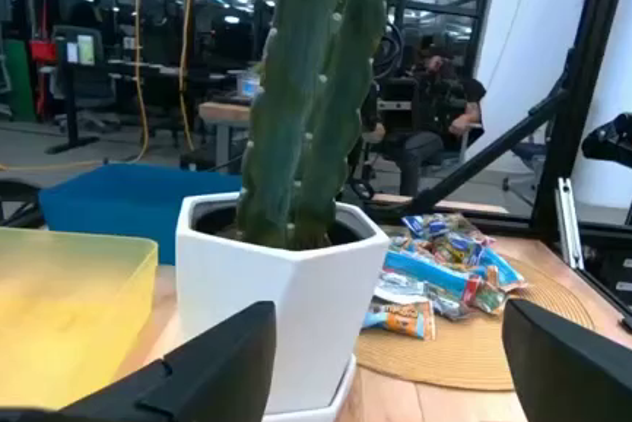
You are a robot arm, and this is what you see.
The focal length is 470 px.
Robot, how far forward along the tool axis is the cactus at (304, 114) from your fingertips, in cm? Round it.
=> 19 cm
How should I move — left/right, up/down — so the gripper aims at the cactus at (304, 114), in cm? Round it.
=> 4 cm to the left, 3 cm up
